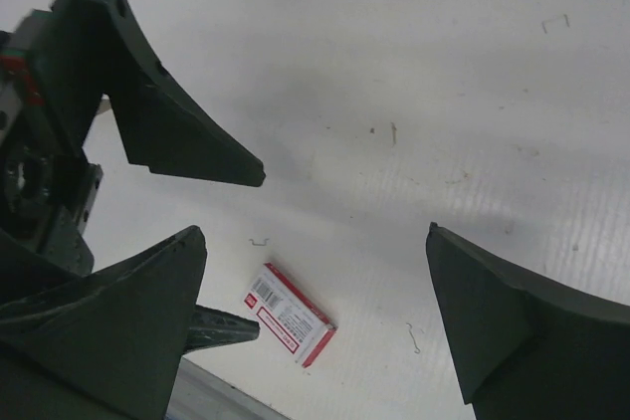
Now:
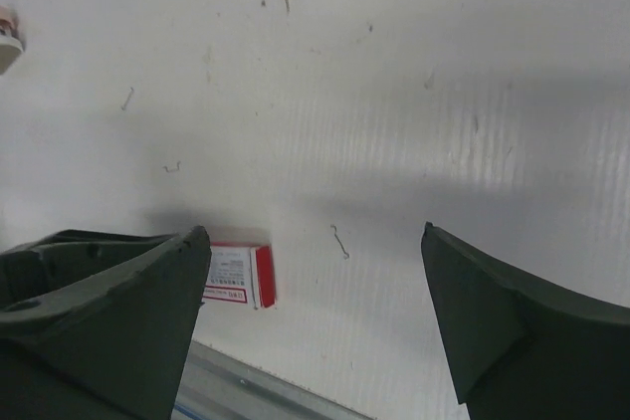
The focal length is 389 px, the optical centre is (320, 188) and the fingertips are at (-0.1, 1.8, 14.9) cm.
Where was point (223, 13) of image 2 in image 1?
[333, 127]
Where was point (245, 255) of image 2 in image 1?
[317, 326]
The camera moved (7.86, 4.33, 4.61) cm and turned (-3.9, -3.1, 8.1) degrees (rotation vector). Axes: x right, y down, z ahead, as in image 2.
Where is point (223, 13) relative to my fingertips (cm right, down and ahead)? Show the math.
Match in image 1: (333, 127)
Lens distortion: small
Without the rotation = (333, 127) rotated by (3.9, 3.1, -8.1) degrees = (344, 97)
Parallax in x = 344 - 223 = 121 px
Pixels from centre = 344 - 320 = 24 px
Depth = (focal length * move right - pixels from centre * move ahead) / parallax = (389 * 7.86 - 24 * 4.61) / 121 = (3057.54 - 110.64) / 121 = 2946.9 / 121 = 24.4 cm
Right of the camera = (x - centre x) * depth / focal length = (223 - 320) * 24.4 / 389 = -6.1 cm
Down from the camera = (y - centre y) * depth / focal length = (13 - 188) * 24.4 / 389 = -11.0 cm
From the fingertips = (right, down, depth) - fingertips = (-6.1, -11.0, 24.4) - (-0.1, 1.8, 14.9) = (-6.0, -12.8, 9.5) cm
Would the fingertips close on that exact spot? no
